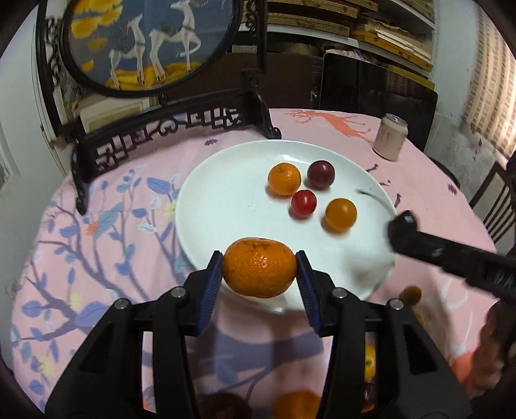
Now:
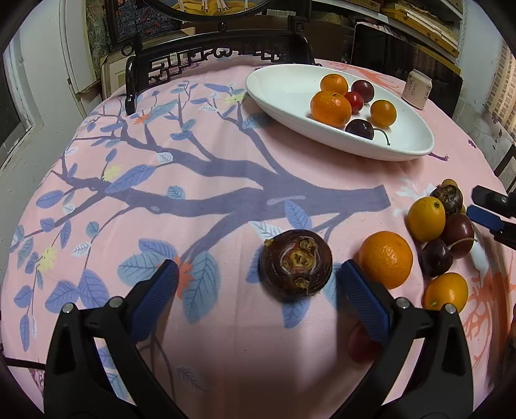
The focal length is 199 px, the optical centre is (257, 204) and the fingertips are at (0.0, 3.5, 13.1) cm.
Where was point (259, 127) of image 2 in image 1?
[189, 272]
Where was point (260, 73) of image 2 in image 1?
[197, 174]
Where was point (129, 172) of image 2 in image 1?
[88, 307]
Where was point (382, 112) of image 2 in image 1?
[340, 217]
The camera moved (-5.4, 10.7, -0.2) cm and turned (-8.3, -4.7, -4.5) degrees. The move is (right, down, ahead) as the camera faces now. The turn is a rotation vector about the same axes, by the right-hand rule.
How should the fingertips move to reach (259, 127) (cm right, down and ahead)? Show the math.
Match in image 1: (189, 272)
Lens distortion: too large to triangulate
Estimated depth: about 19.4 cm
Right of the camera: about 0.2 cm
Down from the camera: about -7.9 cm
Offset = (right, down, depth) - fingertips = (0.2, -7.9, 19.4) - (0.0, 3.5, 13.1) = (0.2, -11.4, 6.3) cm
Is that point where the fingertips would close? no
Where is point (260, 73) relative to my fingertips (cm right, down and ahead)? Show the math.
Match in image 1: (197, 174)
Lens distortion: too large to triangulate
Estimated depth: about 23.4 cm
Right of the camera: about 0.3 cm
Down from the camera: about -18.3 cm
Offset = (right, down, depth) - fingertips = (0.3, -18.3, 23.4) - (0.0, 3.5, 13.1) = (0.3, -21.8, 10.3) cm
Is that point where the fingertips would close? no
